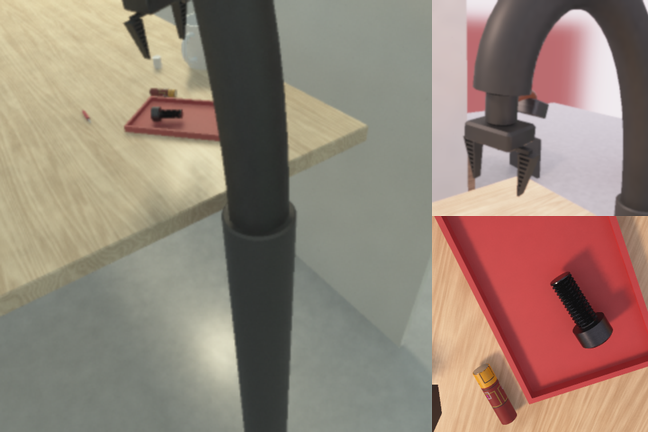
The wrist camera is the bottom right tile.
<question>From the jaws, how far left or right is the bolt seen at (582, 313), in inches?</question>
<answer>right by 0.9 inches</answer>
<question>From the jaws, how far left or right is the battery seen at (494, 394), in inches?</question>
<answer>left by 1.6 inches</answer>
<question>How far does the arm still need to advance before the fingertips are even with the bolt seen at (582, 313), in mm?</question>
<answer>96 millimeters</answer>
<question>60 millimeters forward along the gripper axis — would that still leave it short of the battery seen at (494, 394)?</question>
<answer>yes</answer>
